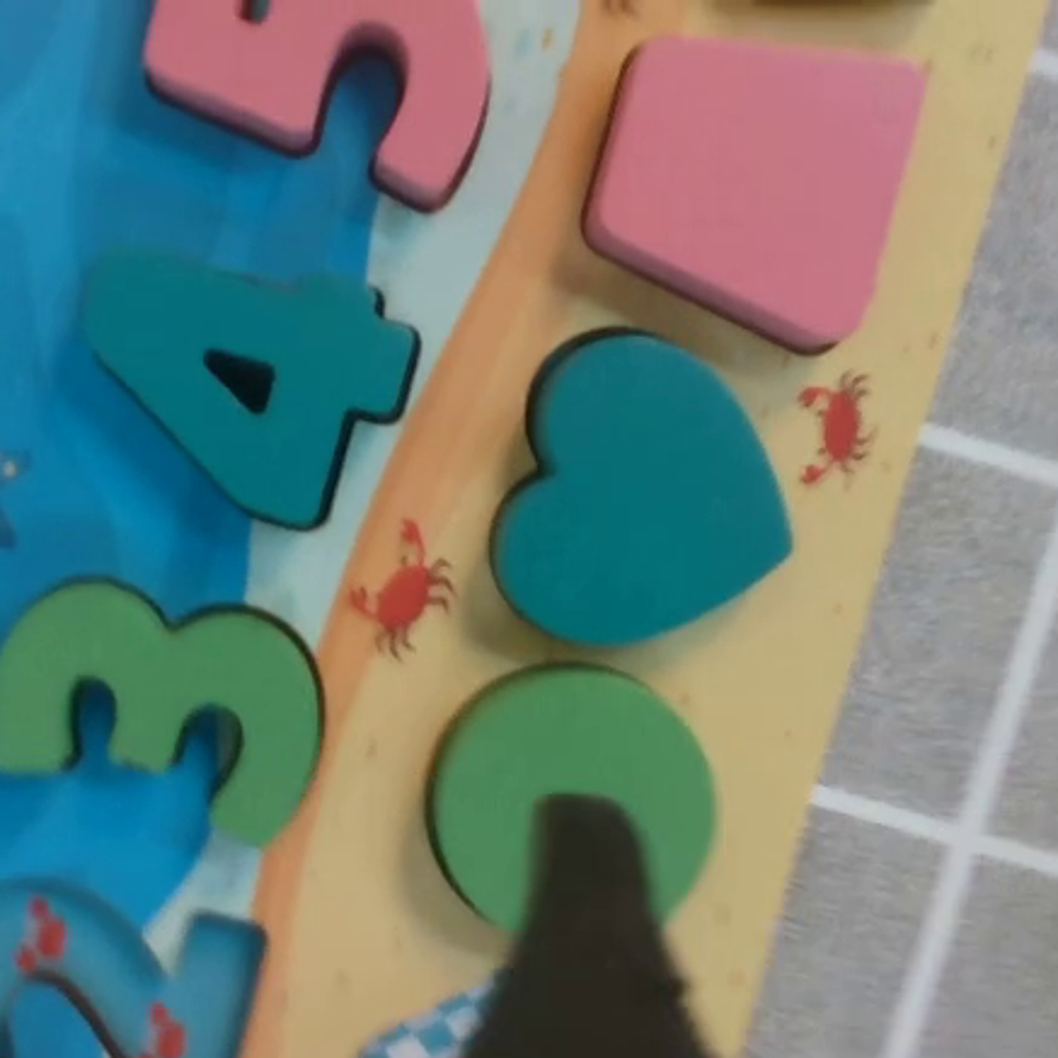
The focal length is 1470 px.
Width-wise, the teal heart at pixel (652, 519) comes in at 0.033 m.
The 3D distance between the small green wooden disc at pixel (555, 727) and the teal heart at pixel (652, 519) comes to 0.027 m.
